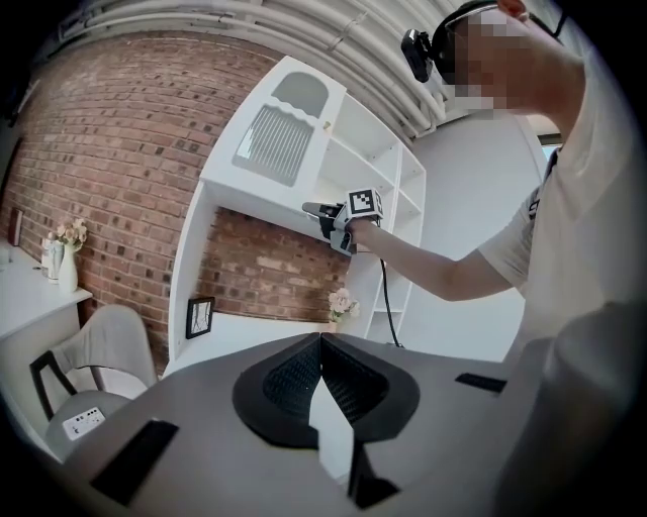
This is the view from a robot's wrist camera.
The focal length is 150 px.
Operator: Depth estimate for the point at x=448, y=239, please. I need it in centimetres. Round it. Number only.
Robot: 90
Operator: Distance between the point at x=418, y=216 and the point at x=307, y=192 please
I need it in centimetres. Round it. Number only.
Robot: 73
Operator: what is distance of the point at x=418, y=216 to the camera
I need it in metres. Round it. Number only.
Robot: 0.81
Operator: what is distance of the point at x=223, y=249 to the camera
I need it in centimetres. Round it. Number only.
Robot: 59
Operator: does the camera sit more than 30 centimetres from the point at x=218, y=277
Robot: yes
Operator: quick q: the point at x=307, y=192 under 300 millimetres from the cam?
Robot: no
